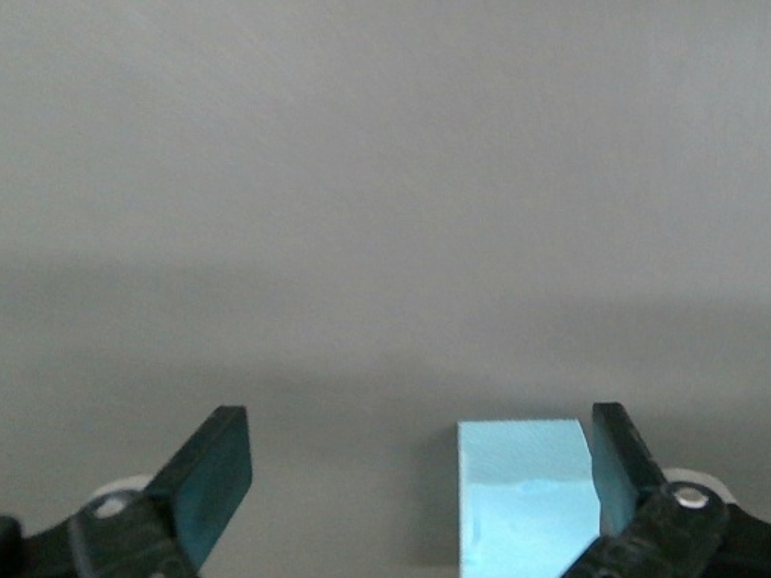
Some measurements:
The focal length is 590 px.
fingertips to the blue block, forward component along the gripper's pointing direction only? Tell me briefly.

82 millimeters forward.

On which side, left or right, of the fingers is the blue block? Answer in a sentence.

It's right for the blue block.

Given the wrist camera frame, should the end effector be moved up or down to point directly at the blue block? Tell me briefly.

Looks like down.

